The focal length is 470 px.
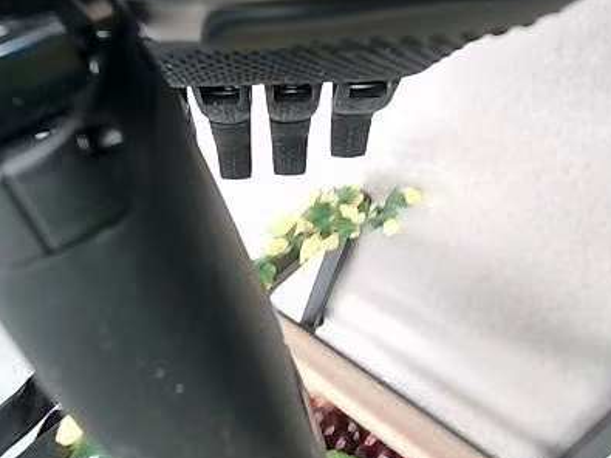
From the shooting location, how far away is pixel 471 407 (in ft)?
2.76

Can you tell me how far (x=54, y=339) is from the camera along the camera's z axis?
0.06 metres

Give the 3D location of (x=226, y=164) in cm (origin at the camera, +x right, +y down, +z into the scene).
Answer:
(-3.4, -2.8, 19.4)

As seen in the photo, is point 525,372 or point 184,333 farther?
point 525,372

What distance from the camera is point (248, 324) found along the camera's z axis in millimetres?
73

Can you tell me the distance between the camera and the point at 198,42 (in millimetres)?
64

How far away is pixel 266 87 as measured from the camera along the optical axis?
0.14 metres

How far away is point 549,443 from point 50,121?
0.92m

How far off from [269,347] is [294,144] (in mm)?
119

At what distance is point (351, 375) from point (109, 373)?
0.40 metres

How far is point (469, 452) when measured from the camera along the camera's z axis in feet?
1.35

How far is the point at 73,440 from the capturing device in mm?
369

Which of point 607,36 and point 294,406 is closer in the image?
point 294,406

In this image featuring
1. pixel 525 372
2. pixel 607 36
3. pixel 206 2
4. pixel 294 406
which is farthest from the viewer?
pixel 525 372

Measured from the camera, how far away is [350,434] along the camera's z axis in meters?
0.45

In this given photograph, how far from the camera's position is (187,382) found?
0.07 metres

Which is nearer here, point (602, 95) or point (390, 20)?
point (390, 20)

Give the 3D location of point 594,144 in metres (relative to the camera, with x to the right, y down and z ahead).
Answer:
(0.346, -0.104, 0.628)

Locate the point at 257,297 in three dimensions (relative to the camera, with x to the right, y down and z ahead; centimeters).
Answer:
(-0.8, 1.1, 7.8)

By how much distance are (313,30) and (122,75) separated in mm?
25

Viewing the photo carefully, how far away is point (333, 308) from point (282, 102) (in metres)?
0.78

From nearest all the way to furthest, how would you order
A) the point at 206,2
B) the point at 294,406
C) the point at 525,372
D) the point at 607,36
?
1. the point at 206,2
2. the point at 294,406
3. the point at 607,36
4. the point at 525,372

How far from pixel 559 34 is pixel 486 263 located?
1.031 feet
